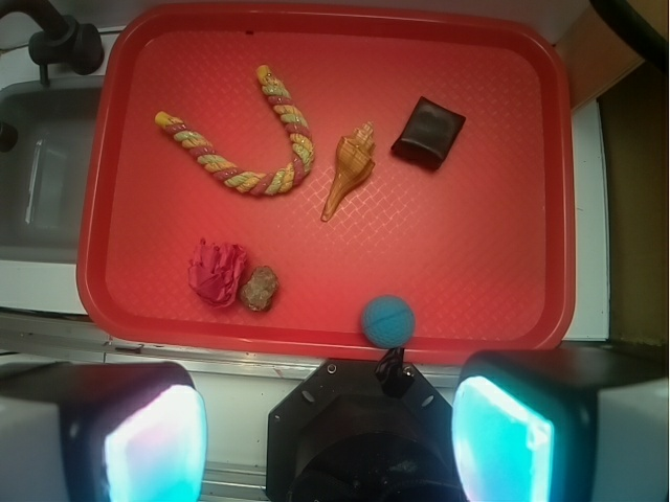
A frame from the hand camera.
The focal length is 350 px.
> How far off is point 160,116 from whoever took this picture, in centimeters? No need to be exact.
28
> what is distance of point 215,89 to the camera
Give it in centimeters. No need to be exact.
30
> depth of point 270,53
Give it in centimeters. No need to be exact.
30
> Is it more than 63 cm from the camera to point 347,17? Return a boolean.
False
